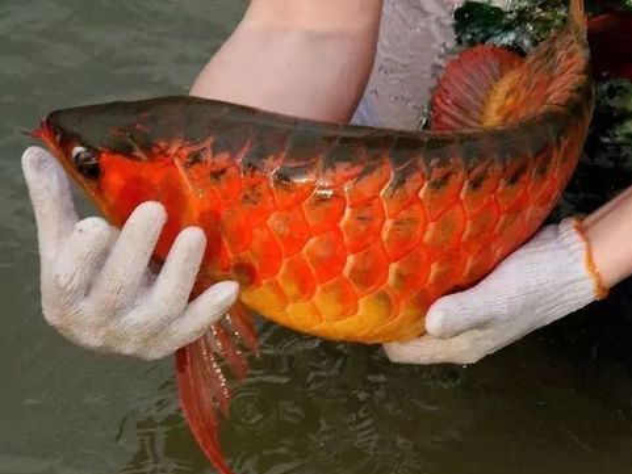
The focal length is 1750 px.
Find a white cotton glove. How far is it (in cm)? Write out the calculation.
Pixel: (507, 301)
Edge pixels: (394, 361), (589, 254)
Size in the image = √((589 - 394)² + (361 - 254)²) = 222 px
Physical size ≈ 13.0 cm
Depth = focal length · physical size / size in the image = 1750 · 13.0 / 222 = 102.5 cm
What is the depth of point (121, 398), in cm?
121.2
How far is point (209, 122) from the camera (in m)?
0.903
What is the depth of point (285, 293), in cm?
92.6
